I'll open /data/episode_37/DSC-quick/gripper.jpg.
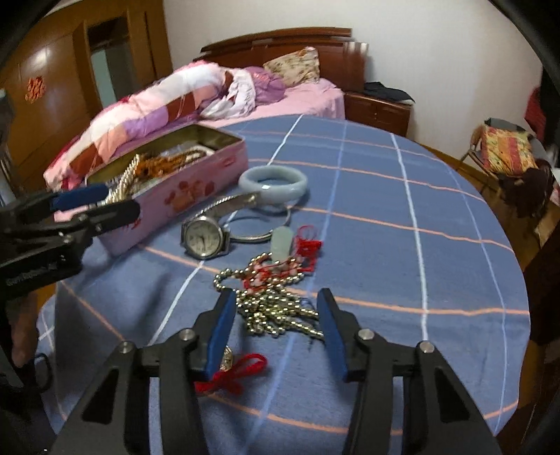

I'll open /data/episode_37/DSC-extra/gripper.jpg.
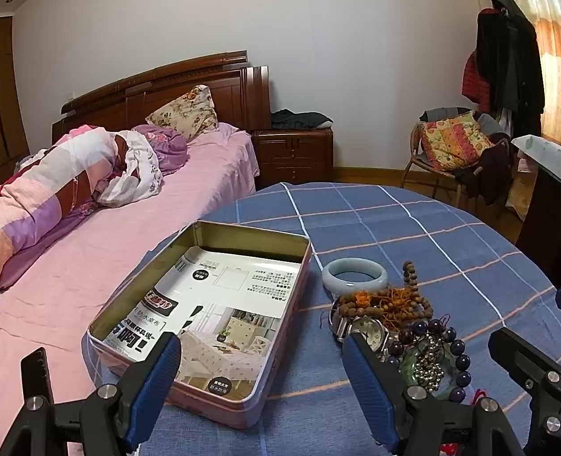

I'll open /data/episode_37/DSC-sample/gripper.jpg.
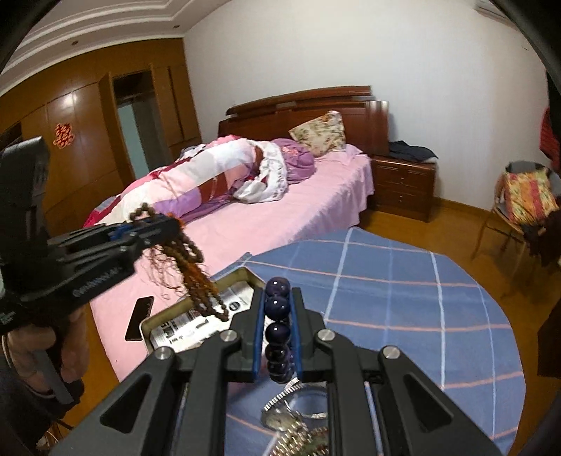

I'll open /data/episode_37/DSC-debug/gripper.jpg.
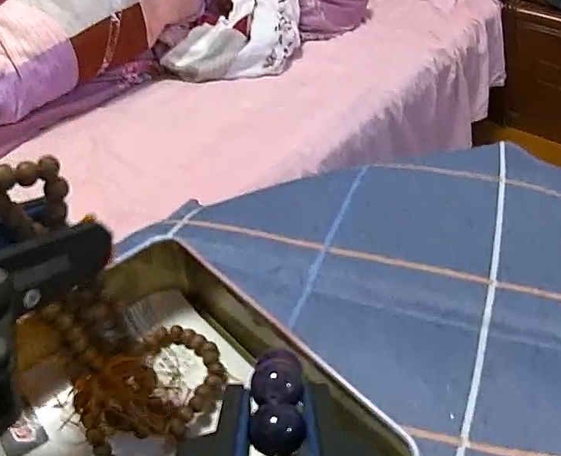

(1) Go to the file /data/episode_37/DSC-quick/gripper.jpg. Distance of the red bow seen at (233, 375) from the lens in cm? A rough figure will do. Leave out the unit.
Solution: 10
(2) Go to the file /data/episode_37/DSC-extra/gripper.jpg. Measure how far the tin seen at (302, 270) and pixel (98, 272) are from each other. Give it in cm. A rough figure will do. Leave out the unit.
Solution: 55
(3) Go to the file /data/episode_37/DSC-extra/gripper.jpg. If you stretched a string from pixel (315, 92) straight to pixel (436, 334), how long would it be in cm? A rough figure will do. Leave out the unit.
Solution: 207
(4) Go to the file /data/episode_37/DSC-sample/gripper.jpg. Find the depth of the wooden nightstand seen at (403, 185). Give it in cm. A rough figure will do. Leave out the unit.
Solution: 140
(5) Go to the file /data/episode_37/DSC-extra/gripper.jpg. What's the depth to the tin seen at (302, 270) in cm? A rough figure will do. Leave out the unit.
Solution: 26
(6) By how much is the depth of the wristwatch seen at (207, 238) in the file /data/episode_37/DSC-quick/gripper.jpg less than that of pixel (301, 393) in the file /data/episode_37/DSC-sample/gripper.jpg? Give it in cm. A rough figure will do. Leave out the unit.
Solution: 3
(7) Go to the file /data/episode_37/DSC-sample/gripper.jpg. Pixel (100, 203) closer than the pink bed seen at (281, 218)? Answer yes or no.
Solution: No
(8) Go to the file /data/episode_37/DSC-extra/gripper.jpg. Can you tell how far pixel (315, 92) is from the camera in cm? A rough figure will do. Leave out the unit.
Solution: 192
